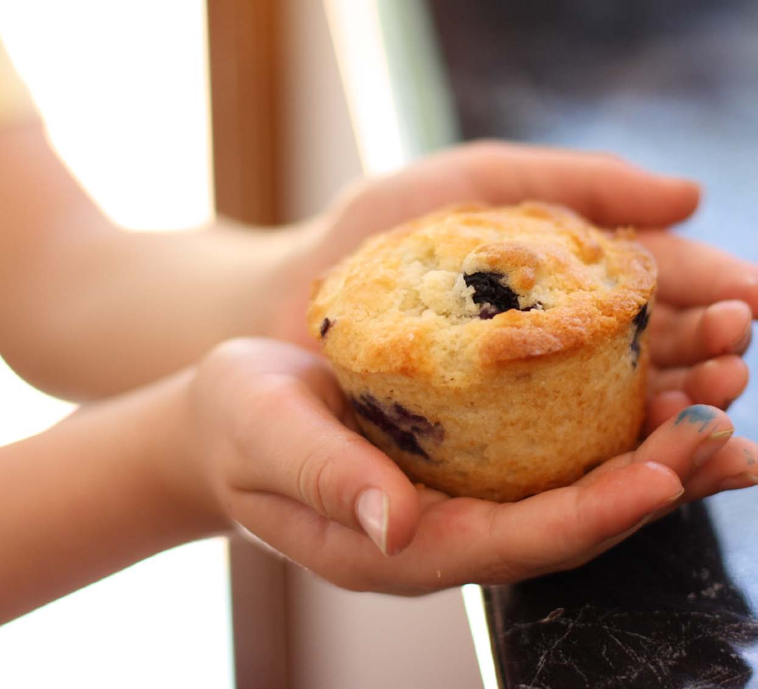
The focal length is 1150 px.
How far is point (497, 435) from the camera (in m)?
0.227
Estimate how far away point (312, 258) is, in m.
0.339
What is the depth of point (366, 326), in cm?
23.2
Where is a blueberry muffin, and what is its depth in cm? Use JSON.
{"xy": [494, 346], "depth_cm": 21.5}
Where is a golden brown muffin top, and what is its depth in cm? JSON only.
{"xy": [480, 293], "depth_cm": 23.0}
